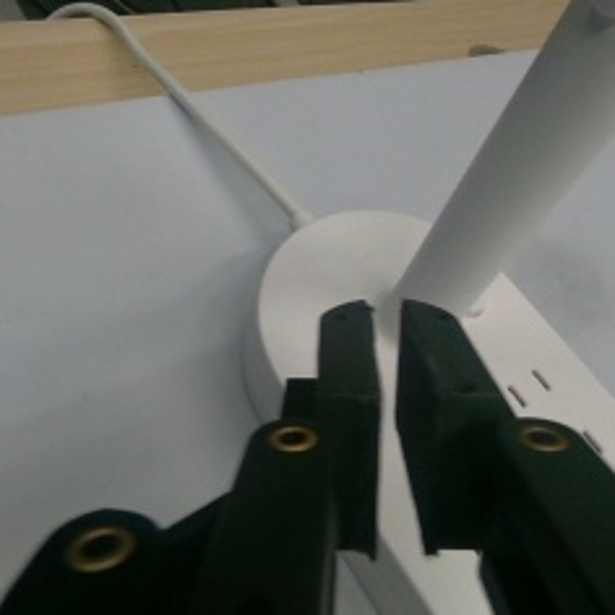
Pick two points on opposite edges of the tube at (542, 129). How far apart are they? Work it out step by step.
Actual span ≈ 2.0 cm
Endpoints: (510, 102), (584, 164)
Apparent span = √((584 - 510)² + (164 - 102)²) = 97 px
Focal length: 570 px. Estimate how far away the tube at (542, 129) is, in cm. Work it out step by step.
Depth = focal length × actual span / apparent span = 570 × 2.0 / 97 = 11.8 cm
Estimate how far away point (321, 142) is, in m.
0.268
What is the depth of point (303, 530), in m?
0.055
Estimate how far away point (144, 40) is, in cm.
30.0
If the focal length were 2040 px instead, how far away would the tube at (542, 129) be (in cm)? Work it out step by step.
Depth = focal length × actual span / apparent span = 2040 × 2.0 / 97 = 42.1 cm
